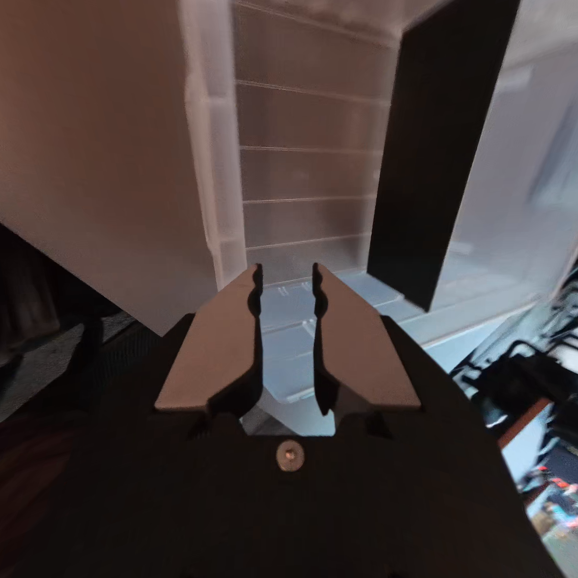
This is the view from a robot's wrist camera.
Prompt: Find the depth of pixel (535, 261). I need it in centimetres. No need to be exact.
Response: 39

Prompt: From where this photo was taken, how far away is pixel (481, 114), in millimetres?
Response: 129

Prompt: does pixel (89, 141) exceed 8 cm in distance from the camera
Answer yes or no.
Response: yes

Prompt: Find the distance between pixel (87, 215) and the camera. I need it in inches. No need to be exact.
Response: 5

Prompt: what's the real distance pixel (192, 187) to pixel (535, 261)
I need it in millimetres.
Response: 513

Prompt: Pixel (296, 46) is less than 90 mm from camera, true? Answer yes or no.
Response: no

